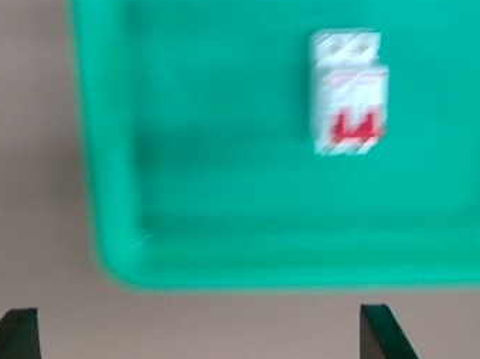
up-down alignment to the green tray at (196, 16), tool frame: 0.104 m up
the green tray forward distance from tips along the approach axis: 0.231 m
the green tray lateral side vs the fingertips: left
